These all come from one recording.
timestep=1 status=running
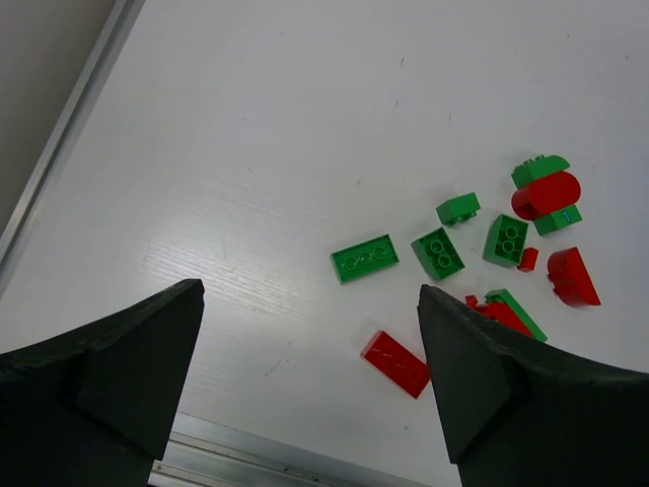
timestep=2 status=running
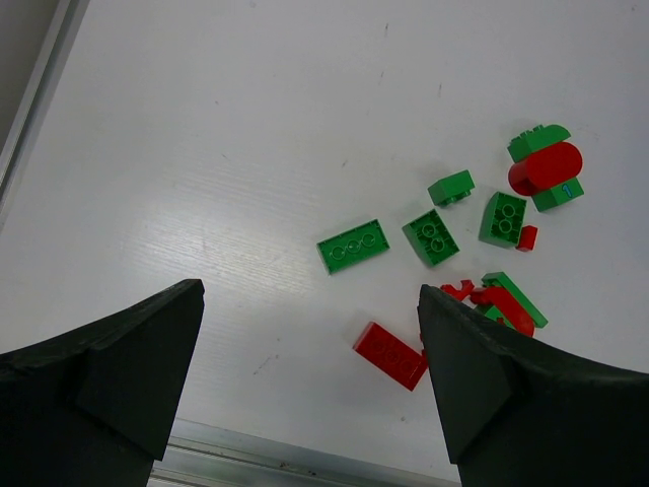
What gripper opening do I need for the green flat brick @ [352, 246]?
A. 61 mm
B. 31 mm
B.
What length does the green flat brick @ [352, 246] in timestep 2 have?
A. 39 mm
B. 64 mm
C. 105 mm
B.
